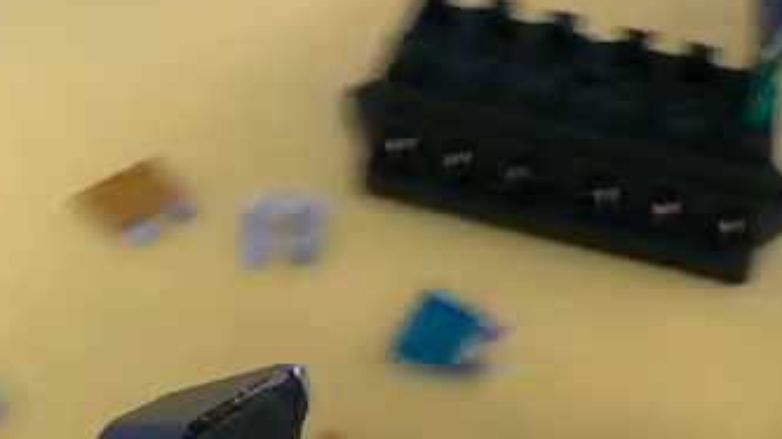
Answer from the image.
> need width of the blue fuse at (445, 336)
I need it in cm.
1.8
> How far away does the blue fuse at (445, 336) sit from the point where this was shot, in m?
0.190
